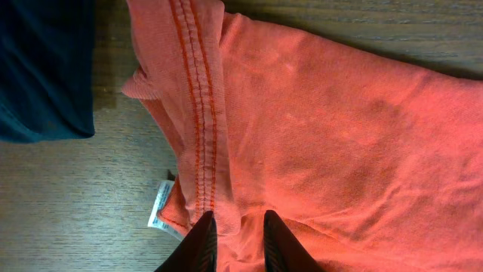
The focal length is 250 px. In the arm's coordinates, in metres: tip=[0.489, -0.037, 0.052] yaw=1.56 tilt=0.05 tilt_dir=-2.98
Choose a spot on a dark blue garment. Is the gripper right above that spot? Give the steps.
Dark blue garment: pixel (46, 26)
Spot straight below the gripper: (241, 159)
Gap right in the image ≈ -0.074 m
Gap up in the image ≈ 0.070 m
Image right, in the arm's axes = (cos(yaw), sin(yaw)) = (cos(1.56), sin(1.56)) = (0.011, 1.000)
Image up, in the arm's axes = (-sin(yaw), cos(yaw)) = (-1.000, 0.011)
Move = gap right × image right + gap up × image up = -0.074 × (0.011, 1.000) + 0.070 × (-1.000, 0.011) = (-0.071, -0.073) m
Goal = tip + move = (0.489, -0.037) + (-0.071, -0.073) = (0.418, -0.110) m
Length of the move = √((-0.071)² + (-0.073)²) = 0.102 m
Lined up (within 0.02 m)? 0.102 ≥ 0.02, so no
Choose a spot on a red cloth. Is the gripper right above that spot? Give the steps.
Red cloth: pixel (321, 132)
Spot straight below the gripper: (241, 159)
Gap right in the image ≈ 0.045 m
Gap up in the image ≈ 0.016 m
Image right, in the arm's axes = (cos(yaw), sin(yaw)) = (cos(1.56), sin(1.56)) = (0.011, 1.000)
Image up, in the arm's axes = (-sin(yaw), cos(yaw)) = (-1.000, 0.011)
Move = gap right × image right + gap up × image up = 0.045 × (0.011, 1.000) + 0.016 × (-1.000, 0.011) = (-0.016, 0.045) m
Goal = tip + move = (0.489, -0.037) + (-0.016, 0.045) = (0.473, 0.008) m
Length of the move = √((-0.016)² + 0.045²) = 0.048 m
Lined up (within 0.02 m)? 0.048 ≥ 0.02, so no
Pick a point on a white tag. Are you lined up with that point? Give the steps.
White tag: pixel (167, 186)
Spot straight below the gripper: (241, 159)
Gap right in the image ≈ -0.048 m
Gap up in the image ≈ -0.024 m
Image right, in the arm's axes = (cos(yaw), sin(yaw)) = (cos(1.56), sin(1.56)) = (0.011, 1.000)
Image up, in the arm's axes = (-sin(yaw), cos(yaw)) = (-1.000, 0.011)
Move = gap right × image right + gap up × image up = -0.048 × (0.011, 1.000) + (-0.024) × (-1.000, 0.011) = (0.023, -0.048) m
Goal = tip + move = (0.489, -0.037) + (0.023, -0.048) = (0.512, -0.085) m
Length of the move = √(0.023² + (-0.048)²) = 0.053 m
Lined up (within 0.02 m)? 0.053 ≥ 0.02, so no
